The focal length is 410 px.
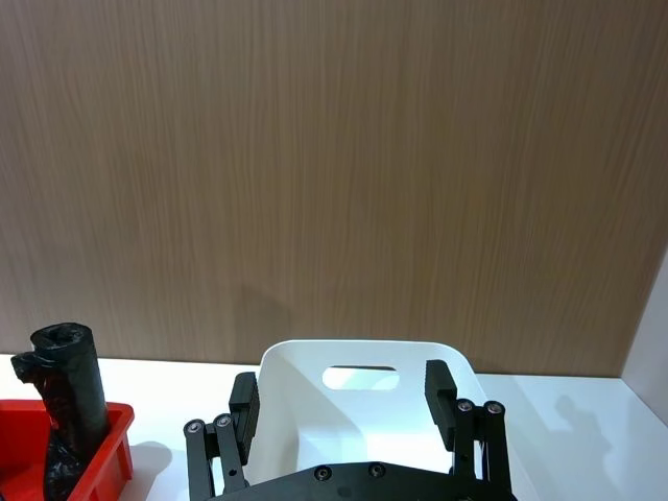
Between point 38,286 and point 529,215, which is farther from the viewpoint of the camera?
point 38,286

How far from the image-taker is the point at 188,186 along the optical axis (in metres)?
0.47

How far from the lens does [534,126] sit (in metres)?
0.44

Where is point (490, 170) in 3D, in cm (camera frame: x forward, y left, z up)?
(45.6, -17.6, 9.0)

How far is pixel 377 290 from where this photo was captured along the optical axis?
0.52 metres

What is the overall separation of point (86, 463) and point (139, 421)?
122 millimetres

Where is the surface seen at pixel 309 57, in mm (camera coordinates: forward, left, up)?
(418, 23, 197)

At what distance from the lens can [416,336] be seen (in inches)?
21.32

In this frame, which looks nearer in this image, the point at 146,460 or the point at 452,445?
the point at 452,445

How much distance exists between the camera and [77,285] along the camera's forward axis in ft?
1.72

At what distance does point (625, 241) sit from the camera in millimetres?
483

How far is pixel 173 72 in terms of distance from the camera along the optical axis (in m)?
0.43

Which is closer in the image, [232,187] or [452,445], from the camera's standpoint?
[452,445]

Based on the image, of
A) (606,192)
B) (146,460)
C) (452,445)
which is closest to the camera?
(452,445)

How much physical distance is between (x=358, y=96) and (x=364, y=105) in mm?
12

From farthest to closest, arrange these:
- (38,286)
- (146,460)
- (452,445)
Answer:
(38,286) → (146,460) → (452,445)

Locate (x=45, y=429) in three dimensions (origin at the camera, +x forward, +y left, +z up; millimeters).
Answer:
(383, 270, -168)

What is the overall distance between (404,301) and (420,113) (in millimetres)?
227

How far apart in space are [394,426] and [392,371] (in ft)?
0.39

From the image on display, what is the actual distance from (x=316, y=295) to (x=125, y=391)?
267 mm

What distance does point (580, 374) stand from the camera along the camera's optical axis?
1.829ft

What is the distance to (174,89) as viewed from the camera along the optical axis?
1.420ft

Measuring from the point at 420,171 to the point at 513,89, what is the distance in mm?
125
